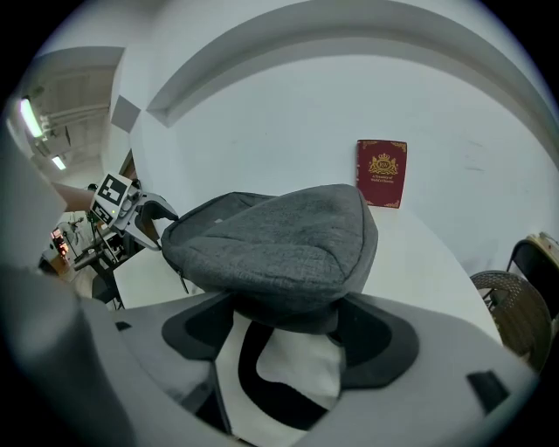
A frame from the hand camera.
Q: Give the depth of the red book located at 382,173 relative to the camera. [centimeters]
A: 36
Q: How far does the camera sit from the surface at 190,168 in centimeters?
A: 73
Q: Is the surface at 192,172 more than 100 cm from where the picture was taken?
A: no
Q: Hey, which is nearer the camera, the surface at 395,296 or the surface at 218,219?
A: surface at 395,296
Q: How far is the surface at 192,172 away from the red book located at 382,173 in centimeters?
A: 101
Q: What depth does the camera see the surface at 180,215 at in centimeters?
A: 88
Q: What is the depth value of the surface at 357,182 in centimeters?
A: 42
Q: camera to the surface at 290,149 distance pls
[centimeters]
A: 49
